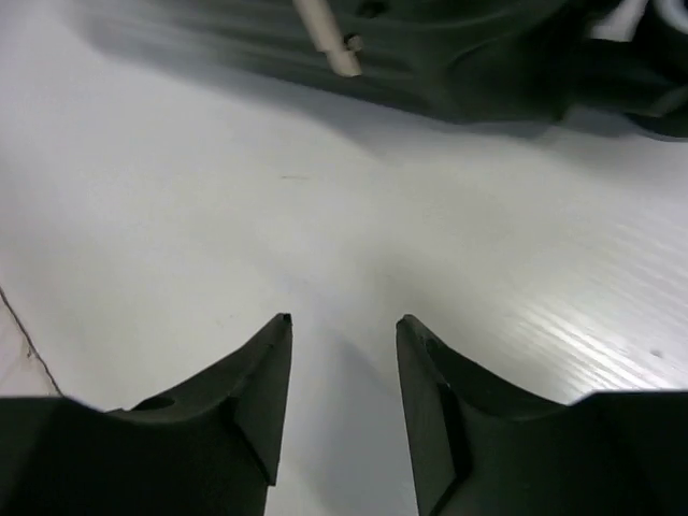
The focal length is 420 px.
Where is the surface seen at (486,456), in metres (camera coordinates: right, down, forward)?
(0.018, 0.026, 0.056)

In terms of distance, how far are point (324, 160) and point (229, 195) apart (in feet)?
0.221

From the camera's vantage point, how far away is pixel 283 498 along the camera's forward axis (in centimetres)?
20.4

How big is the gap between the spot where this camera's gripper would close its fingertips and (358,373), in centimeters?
6.5

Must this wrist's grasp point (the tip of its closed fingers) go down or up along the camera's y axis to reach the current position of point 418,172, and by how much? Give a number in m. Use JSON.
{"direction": "up", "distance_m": 0.069}

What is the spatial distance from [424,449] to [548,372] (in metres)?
0.097

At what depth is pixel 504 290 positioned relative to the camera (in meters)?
0.189

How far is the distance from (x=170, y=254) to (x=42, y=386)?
5.17 inches

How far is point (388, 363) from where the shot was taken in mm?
201

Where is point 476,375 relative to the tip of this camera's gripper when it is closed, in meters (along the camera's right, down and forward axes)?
(0.030, 0.003, -0.058)

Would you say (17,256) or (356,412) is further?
(17,256)

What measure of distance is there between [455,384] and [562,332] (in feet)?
0.370

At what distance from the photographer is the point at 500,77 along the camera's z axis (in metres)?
0.167

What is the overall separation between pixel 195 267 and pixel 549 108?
0.213 m

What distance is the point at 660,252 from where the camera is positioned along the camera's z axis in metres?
0.169

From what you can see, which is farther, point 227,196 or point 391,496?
point 227,196

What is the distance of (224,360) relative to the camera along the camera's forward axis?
10.1 centimetres

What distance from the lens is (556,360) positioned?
0.569 ft

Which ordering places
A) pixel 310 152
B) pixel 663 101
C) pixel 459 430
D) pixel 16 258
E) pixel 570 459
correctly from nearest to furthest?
pixel 570 459 < pixel 459 430 < pixel 663 101 < pixel 310 152 < pixel 16 258

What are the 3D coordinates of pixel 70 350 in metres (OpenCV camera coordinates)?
(-0.196, 0.061, 0.291)

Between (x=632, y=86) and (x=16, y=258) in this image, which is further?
(x=16, y=258)

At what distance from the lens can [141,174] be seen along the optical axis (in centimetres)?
30.8

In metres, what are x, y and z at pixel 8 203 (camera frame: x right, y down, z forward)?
(-0.304, -0.053, 0.370)

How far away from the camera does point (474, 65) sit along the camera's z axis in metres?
0.164

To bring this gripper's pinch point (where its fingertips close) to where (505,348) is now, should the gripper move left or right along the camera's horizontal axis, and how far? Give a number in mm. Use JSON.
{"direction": "right", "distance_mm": 69}

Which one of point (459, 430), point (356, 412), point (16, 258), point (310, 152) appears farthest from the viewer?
point (16, 258)
